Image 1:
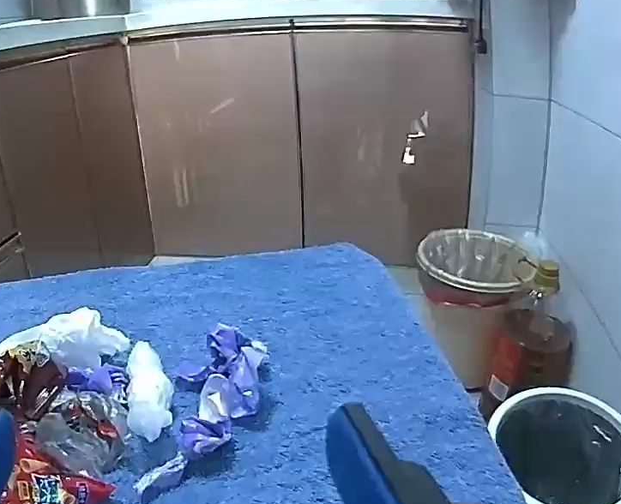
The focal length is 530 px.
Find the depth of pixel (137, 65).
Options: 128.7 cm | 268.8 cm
128.7 cm
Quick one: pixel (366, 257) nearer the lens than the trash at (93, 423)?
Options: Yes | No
No
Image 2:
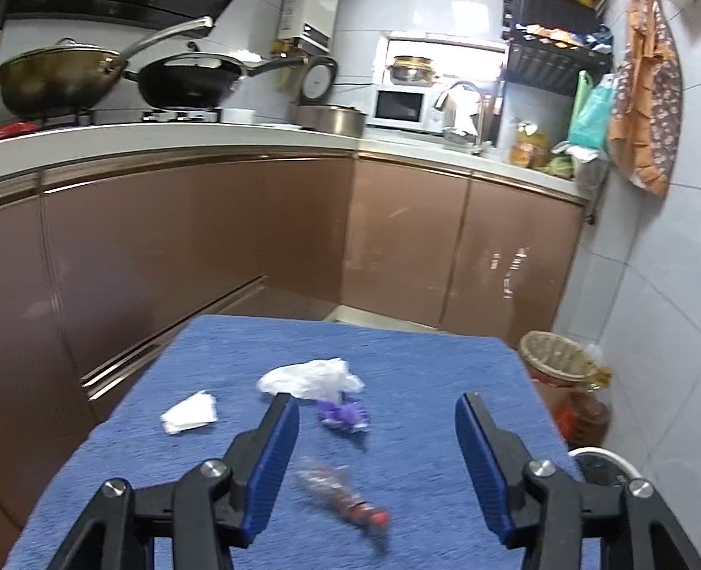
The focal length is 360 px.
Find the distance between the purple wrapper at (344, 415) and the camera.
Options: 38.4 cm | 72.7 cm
38.4 cm
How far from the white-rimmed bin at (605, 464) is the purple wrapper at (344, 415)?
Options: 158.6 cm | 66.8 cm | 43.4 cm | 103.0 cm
66.8 cm
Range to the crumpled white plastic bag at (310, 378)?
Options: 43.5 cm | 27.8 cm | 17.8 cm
43.5 cm
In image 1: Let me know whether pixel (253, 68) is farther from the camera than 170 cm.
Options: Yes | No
No
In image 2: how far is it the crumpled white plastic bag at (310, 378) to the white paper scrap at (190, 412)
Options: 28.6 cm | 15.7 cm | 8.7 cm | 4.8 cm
15.7 cm
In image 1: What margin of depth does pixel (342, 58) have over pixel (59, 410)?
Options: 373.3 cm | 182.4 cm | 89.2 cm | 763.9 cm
89.2 cm
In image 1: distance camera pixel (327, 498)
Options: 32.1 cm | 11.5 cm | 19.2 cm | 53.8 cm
32.1 cm
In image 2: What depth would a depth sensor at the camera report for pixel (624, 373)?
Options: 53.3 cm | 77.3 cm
77.3 cm
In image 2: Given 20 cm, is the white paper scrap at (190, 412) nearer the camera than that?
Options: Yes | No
No
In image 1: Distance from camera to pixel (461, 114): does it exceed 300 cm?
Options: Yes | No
No
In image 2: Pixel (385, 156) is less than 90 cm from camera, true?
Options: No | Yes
No
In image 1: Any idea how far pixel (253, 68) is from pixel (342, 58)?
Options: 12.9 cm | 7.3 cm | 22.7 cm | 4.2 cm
22.7 cm
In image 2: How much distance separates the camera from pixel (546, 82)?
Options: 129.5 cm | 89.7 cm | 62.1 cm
129.5 cm
